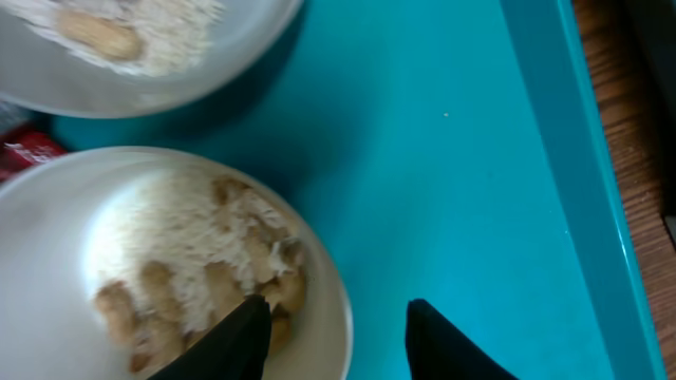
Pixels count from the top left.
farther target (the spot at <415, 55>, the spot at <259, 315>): The spot at <415, 55>.
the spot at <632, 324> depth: 15.9 cm.
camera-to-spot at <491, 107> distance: 13.9 cm.
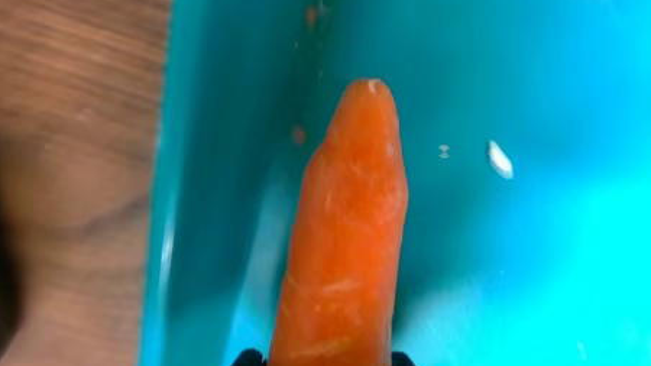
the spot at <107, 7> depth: 8.5 cm.
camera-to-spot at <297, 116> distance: 8.8 cm.
